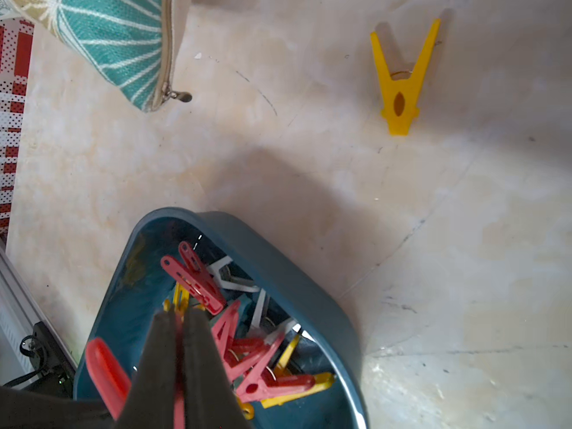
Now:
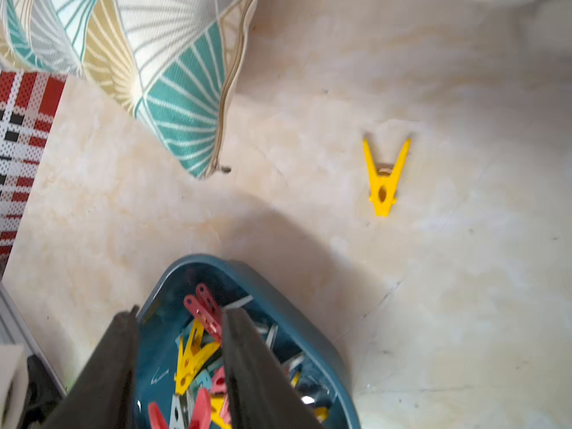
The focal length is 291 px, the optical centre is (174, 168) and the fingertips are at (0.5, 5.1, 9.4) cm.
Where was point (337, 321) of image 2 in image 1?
[344, 272]
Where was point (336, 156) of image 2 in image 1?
[337, 64]
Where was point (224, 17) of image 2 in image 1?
out of view
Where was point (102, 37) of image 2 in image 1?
out of view
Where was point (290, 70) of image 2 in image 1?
out of view
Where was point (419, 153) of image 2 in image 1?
[453, 39]
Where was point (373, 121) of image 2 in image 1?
[387, 6]
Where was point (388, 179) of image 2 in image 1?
[407, 83]
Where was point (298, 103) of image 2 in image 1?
[285, 3]
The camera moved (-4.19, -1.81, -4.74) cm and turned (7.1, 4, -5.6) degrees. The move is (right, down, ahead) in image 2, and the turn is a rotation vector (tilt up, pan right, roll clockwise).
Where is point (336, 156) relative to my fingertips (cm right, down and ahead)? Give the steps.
In image 1: (337, 64)
Lens distortion: small, but non-square pixels can throw off triangulation
Estimated depth ≈ 24.2 cm
Right of the camera = (x - centre x) * depth / focal length = (336 - 174) * 24.2 / 291 = 13.5 cm
Down from the camera = (y - centre y) * depth / focal length = (156 - 168) * 24.2 / 291 = -1.0 cm
Offset = (right, down, depth) - fingertips = (13.5, -1.0, 24.2) - (0.5, 5.1, 9.4) = (13.0, -6.1, 14.8) cm
Would closing now pinch that exact spot? no
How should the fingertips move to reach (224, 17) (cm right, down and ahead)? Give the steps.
In image 1: out of view, so can't triangulate
Estimated depth ≈ 19.2 cm
Right of the camera ≈ 3.3 cm
Down from the camera ≈ -9.3 cm
Offset = (right, down, depth) - fingertips = (3.3, -9.3, 19.2) - (0.5, 5.1, 9.4) = (2.8, -14.4, 9.8) cm
Would closing now pinch that exact spot? no
